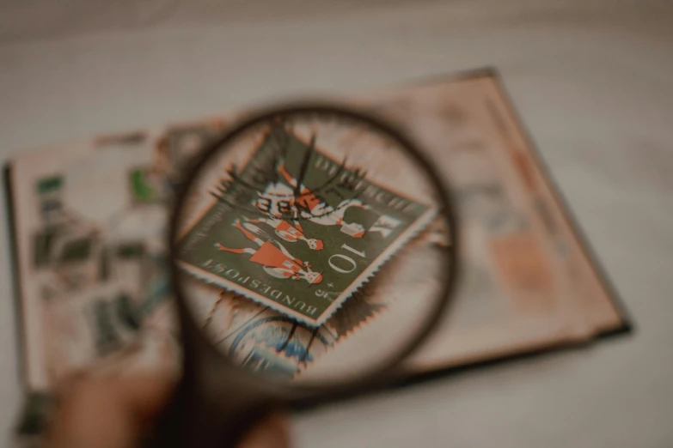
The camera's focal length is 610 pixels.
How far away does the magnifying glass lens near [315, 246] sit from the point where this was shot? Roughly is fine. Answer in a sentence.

Measured from the camera, the magnifying glass lens near [315, 246] is 19 cm away.

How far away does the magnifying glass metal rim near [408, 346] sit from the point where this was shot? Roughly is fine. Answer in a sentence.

Measured from the camera, the magnifying glass metal rim near [408, 346] is 14 cm away.

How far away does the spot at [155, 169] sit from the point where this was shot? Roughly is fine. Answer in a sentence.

Measured from the camera, the spot at [155, 169] is 24 cm away.

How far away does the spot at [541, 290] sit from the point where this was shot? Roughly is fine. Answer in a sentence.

Measured from the camera, the spot at [541, 290] is 22 cm away.

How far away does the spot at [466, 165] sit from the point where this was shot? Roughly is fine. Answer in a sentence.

Measured from the camera, the spot at [466, 165] is 24 cm away.

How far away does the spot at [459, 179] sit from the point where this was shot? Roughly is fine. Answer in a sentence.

Measured from the camera, the spot at [459, 179] is 24 cm away.

